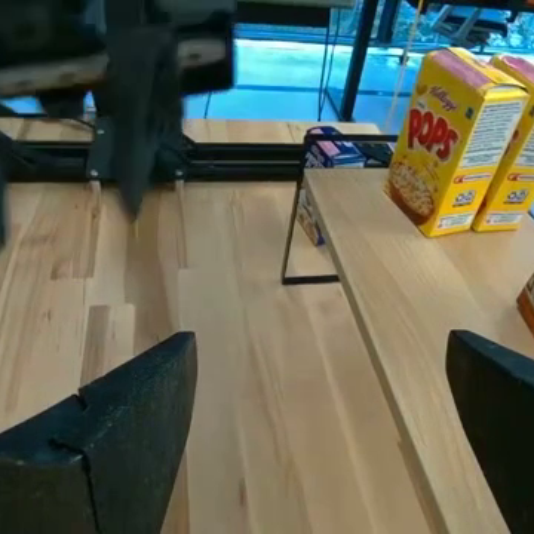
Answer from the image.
> After a left-right mirror of this image, would the yellow box at pixel (469, 98) sit in the right or left half?
left
> Suppose you stand behind the camera facing the same way. Which shoulder, right or left, is the yellow box at pixel (469, 98) closer to?
right
